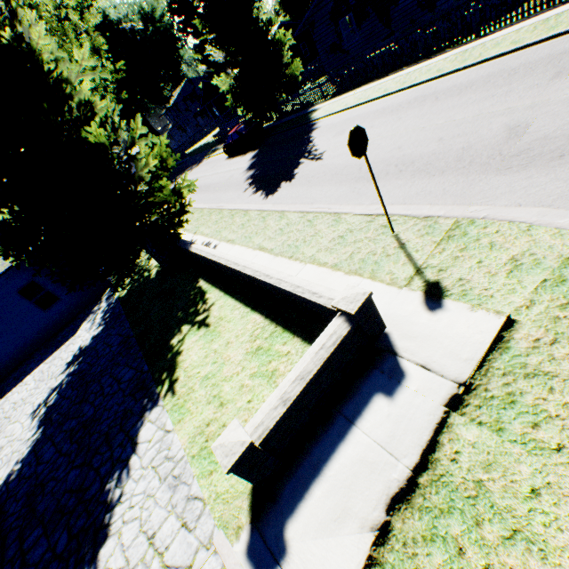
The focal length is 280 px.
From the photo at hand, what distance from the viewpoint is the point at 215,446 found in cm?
355

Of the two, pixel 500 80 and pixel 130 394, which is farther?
pixel 500 80

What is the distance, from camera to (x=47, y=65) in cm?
795

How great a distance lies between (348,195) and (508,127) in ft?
13.2

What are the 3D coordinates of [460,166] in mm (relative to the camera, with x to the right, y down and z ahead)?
(4183, -2806, 6777)

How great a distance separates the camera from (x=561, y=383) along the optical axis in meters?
3.00

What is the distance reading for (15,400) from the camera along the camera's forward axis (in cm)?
1078

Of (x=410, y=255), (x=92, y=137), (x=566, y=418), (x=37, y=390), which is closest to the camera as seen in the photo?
(x=566, y=418)

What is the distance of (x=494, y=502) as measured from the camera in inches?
104

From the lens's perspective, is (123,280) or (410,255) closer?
(410,255)

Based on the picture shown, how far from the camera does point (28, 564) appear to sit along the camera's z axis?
5043 millimetres

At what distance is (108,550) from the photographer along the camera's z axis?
443 cm

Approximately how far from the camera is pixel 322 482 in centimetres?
350

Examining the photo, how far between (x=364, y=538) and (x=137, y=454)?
4.60 meters

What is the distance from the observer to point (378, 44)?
1994 centimetres

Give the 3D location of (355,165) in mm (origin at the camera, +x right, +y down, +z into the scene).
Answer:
(2469, -4146, 9938)

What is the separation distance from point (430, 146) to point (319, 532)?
9.22 m

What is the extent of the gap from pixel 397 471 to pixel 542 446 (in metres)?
1.40

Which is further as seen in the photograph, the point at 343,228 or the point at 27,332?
the point at 27,332

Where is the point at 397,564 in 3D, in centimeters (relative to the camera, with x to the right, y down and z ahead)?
(107, 265, 269)

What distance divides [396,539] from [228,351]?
439cm

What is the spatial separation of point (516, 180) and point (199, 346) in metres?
7.67

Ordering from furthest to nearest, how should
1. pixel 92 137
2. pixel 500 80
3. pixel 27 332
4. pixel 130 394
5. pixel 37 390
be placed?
pixel 27 332, pixel 37 390, pixel 500 80, pixel 92 137, pixel 130 394
